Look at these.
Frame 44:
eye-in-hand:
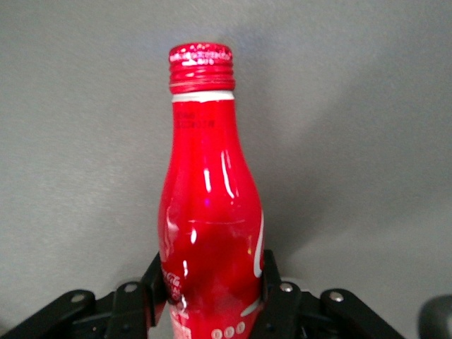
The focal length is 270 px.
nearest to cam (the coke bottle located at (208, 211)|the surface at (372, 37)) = coke bottle located at (208, 211)
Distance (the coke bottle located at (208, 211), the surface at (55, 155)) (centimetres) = 10.2
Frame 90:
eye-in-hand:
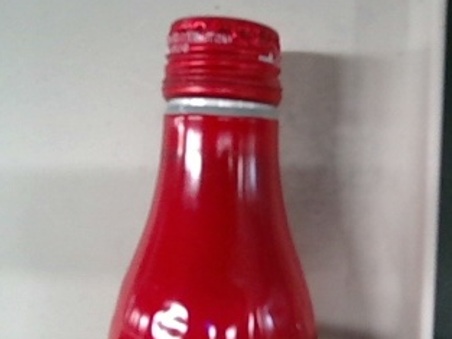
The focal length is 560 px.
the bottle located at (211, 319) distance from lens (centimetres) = 12.0
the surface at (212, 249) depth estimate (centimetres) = 12.4
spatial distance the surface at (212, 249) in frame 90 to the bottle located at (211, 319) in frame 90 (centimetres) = 1.5
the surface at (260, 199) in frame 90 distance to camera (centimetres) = 12.9
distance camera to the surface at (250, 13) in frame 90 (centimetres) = 17.4
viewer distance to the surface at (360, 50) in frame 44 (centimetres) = 13.4
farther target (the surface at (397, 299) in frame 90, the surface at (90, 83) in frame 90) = surface at (90, 83) in frame 90
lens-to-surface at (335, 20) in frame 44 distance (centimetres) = 13.1
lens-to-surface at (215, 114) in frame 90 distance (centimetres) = 12.8
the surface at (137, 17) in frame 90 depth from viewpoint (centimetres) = 18.6
